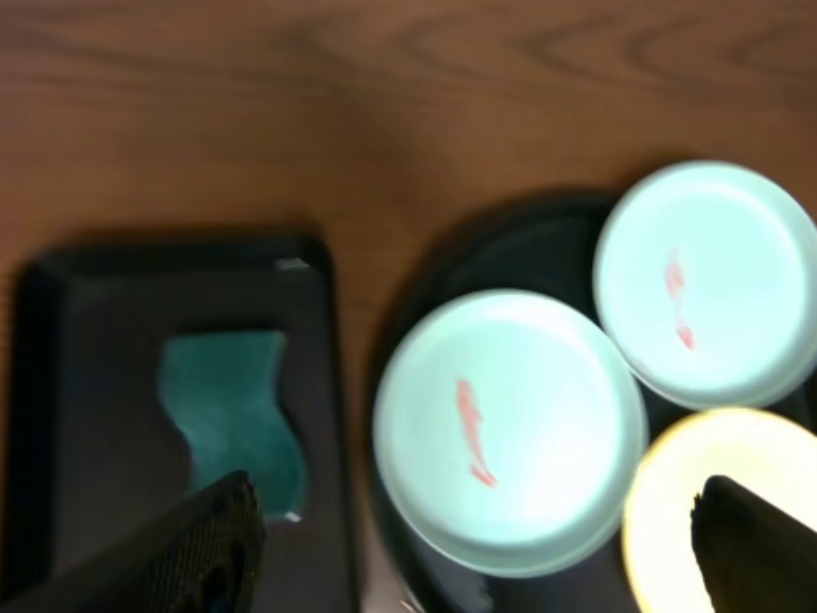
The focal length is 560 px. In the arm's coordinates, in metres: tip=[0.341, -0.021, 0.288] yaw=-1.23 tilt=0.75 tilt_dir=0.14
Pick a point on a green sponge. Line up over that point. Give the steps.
Green sponge: at (220, 365)
Spot straight below the gripper: (396, 475)
Offset right in the image ≈ -0.112 m
Offset up in the image ≈ 0.065 m
Image right, in the arm's axes = (cos(yaw), sin(yaw)) = (cos(-1.23), sin(-1.23)) = (0.334, -0.942)
Image up, in the arm's axes = (-sin(yaw), cos(yaw)) = (0.942, 0.334)
Move = offset right × image right + offset up × image up = -0.112 × (0.334, -0.942) + 0.065 × (0.942, 0.334) = (0.024, 0.127) m
New position = tip + move = (0.341, -0.021) + (0.024, 0.127) = (0.365, 0.106) m
Length of the move = √(0.024² + 0.127²) = 0.129 m
Lined up to begin with (within 0.02 m)? 0.129 ≥ 0.02, so no
